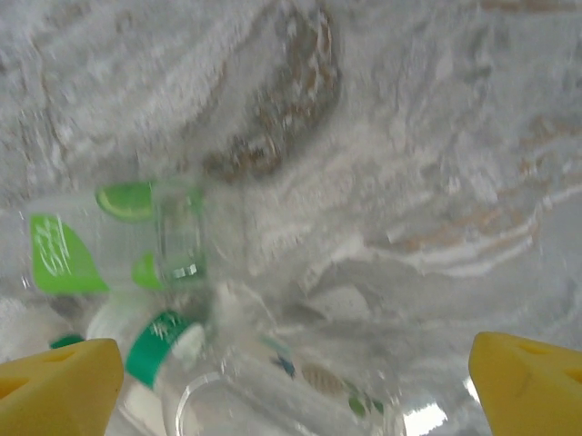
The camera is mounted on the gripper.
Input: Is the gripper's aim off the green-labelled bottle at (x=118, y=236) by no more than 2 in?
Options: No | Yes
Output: No
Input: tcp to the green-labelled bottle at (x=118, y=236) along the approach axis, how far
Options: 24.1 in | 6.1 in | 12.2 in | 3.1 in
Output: 3.1 in
